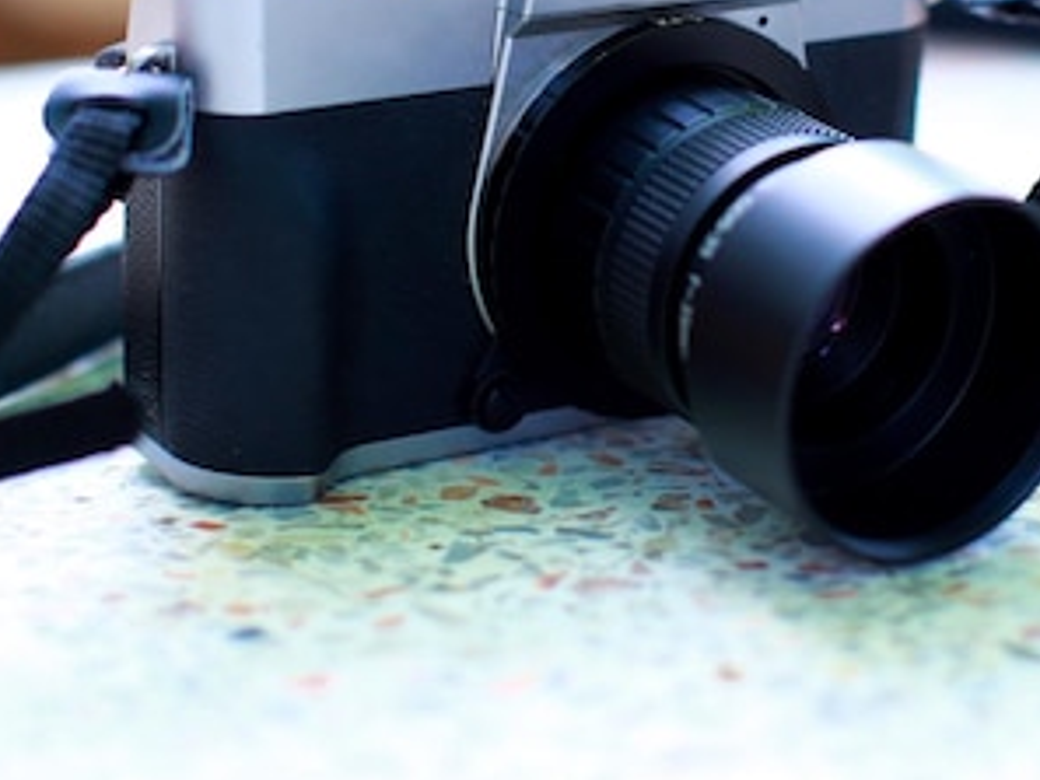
Need to know how long the lens focus ring located at 677,208 is before moving on. No need to be exact.
Answer:
My estimate is 4 cm.
